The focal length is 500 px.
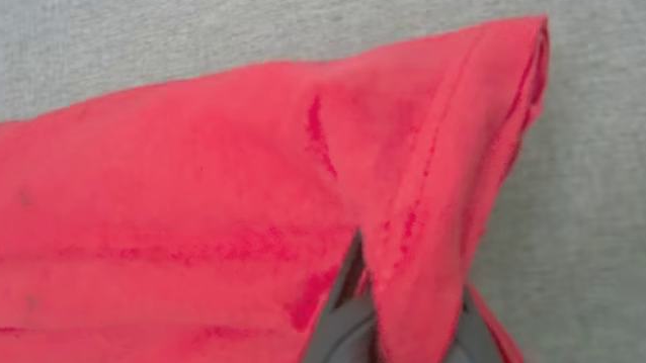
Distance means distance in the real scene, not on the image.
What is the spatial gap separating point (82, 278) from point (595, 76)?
0.190 meters

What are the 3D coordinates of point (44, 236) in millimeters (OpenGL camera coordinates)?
(-100, -20, -191)

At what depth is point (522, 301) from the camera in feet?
0.480

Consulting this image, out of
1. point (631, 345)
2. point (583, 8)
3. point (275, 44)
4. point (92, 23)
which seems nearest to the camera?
point (631, 345)

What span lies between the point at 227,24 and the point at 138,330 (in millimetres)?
121

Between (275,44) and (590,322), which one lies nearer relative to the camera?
(590,322)

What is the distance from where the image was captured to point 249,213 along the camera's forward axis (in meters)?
0.150

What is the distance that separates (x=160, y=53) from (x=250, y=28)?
0.041 meters

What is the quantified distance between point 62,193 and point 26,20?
0.116 m

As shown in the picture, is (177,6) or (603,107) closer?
(603,107)

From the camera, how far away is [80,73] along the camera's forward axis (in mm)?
227

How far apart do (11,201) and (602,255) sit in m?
0.203

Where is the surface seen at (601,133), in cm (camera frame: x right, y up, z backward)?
(8.7, 1.5, -14.5)

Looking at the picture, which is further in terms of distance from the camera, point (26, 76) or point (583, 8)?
point (26, 76)

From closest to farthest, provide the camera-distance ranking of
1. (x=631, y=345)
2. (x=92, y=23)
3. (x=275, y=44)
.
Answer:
(x=631, y=345), (x=275, y=44), (x=92, y=23)

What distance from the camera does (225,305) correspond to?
0.160 meters

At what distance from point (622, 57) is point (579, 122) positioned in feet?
0.083

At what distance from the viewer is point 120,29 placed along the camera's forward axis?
0.224 m

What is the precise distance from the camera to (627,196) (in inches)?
5.50

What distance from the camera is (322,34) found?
0.187m

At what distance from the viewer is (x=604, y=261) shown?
0.457 feet

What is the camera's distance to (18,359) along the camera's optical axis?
211 mm

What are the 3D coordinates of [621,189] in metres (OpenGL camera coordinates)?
(0.091, -0.002, -0.141)
